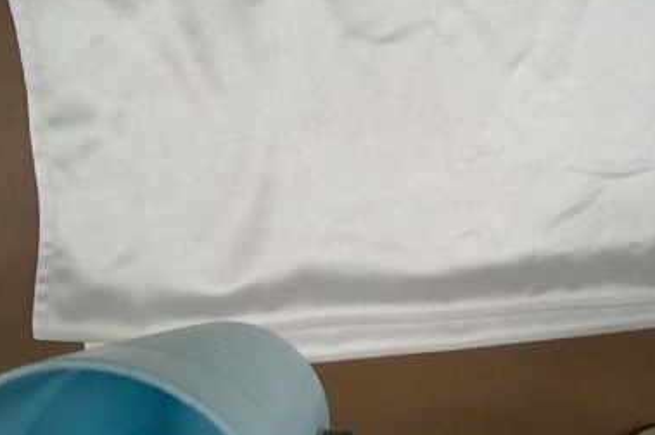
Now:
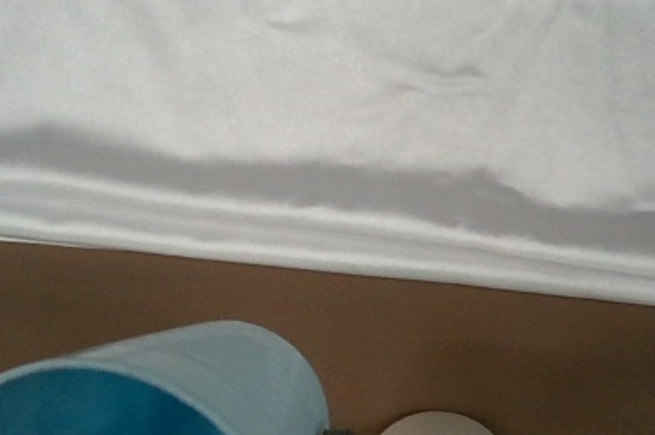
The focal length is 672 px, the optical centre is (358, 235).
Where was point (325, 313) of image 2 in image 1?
[559, 369]
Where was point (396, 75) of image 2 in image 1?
[585, 175]
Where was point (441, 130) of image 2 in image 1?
[628, 211]
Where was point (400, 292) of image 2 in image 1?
[615, 341]
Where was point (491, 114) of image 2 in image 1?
out of view
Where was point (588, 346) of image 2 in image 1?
out of view
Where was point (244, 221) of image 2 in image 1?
[486, 313]
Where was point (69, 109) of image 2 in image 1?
[324, 253]
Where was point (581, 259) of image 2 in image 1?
out of view
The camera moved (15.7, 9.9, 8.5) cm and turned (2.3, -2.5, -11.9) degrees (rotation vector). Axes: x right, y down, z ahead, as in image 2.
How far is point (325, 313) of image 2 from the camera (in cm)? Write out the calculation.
Match in image 1: (559, 369)
Lens distortion: small
Corrected for the turn = (559, 369) rotated by (-2.3, 2.5, 11.9) degrees = (558, 442)
Parallax in x = 558 − 325 = 233 px
Pixels from centre = 558 − 358 = 200 px
Depth = (focal length × move right − pixels from centre × move ahead) ÷ parallax = (672 × 15.7 − 200 × 8.5) ÷ 233 = (10550.4 − 1700) ÷ 233 = 8850.4 ÷ 233 = 38.0 cm
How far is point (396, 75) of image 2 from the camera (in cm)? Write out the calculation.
Match in image 1: (585, 175)
Lens distortion: small
Corrected for the turn = (585, 175) rotated by (-2.3, 2.5, 11.9) degrees = (622, 253)
Parallax in x = 622 − 396 = 226 px
Pixels from centre = 622 − 358 = 264 px
Depth = (focal length × move right − pixels from centre × move ahead) ÷ parallax = (672 × 15.7 − 264 × 8.5) ÷ 226 = (10550.4 − 2244) ÷ 226 = 8306.4 ÷ 226 = 36.8 cm
